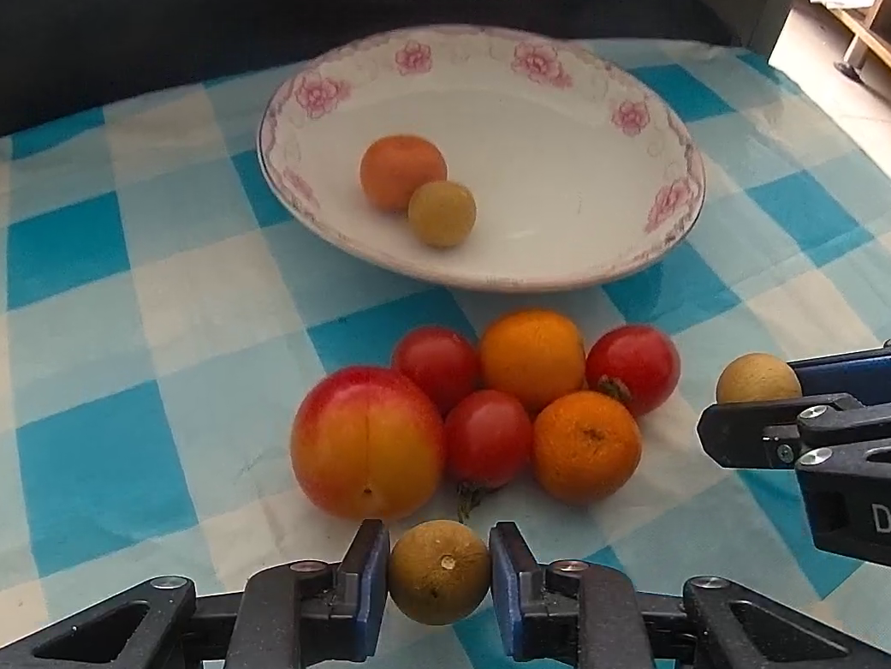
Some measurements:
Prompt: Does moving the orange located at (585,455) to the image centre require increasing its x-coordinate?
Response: no

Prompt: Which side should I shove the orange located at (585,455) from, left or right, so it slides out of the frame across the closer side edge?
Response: left

